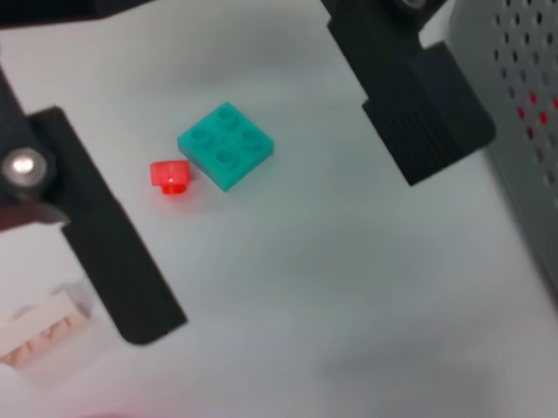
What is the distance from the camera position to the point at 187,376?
0.654 ft

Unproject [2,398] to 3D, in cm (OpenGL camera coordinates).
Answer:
(-10.2, -6.8, -19.3)

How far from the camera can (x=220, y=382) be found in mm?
199

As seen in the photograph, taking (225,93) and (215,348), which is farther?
(225,93)

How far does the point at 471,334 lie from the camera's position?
212mm

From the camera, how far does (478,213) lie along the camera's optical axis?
0.236 m

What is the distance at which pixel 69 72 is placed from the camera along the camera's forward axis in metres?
0.258

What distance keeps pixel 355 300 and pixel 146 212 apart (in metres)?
0.096

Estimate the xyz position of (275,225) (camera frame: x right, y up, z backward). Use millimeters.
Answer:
(-4, -6, -228)

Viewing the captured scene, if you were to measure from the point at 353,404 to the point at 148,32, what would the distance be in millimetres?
203

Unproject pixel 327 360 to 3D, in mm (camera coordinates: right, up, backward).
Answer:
(17, -57, -204)

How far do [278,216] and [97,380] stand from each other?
0.314 feet

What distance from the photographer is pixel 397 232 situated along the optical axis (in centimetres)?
23.0

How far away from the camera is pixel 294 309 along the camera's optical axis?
8.37 inches

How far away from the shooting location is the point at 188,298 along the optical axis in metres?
0.212

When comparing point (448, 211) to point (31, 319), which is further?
point (448, 211)

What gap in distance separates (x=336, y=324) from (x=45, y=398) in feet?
0.365

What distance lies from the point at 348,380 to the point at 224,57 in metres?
0.165

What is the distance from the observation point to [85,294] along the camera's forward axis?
211mm

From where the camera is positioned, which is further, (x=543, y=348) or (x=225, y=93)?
(x=225, y=93)

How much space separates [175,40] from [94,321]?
146mm
